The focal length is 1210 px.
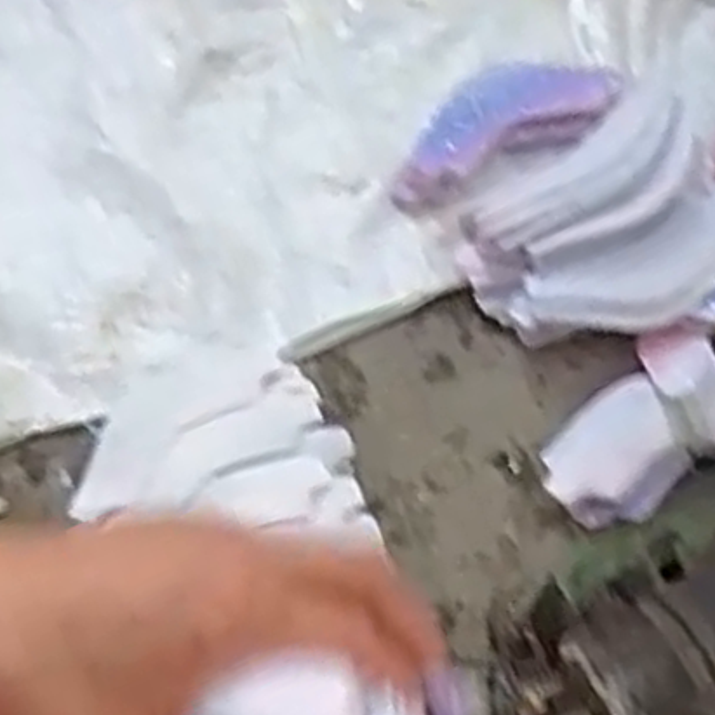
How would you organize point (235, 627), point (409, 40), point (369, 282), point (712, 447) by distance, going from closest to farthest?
point (235, 627) → point (712, 447) → point (369, 282) → point (409, 40)

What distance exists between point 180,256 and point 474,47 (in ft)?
0.63

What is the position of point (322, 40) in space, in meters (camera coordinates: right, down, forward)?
(-0.017, -0.164, 0.655)

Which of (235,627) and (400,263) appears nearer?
(235,627)

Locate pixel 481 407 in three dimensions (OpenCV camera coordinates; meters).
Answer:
(0.059, 0.024, 0.571)

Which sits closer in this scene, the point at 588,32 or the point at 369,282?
the point at 369,282

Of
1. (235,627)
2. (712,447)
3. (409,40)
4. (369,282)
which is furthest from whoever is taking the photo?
(409,40)

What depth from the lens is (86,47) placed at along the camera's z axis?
0.64 meters

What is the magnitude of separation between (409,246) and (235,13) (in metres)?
0.16

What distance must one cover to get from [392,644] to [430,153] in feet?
1.12

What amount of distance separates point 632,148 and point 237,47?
0.21m

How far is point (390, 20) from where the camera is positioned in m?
0.66

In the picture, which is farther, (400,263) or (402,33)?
(402,33)

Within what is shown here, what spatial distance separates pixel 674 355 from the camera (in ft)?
1.84

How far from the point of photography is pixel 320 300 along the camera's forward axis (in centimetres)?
58.5

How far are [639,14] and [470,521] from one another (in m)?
0.28

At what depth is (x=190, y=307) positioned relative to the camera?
1.924 feet

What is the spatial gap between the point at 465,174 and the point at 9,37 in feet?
0.79

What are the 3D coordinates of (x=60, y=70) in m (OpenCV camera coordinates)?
(-0.149, -0.143, 0.635)

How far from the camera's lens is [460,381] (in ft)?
1.89

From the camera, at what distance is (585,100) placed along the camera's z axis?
615 millimetres

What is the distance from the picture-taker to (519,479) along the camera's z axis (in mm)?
555

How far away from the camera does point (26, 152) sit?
2.022ft
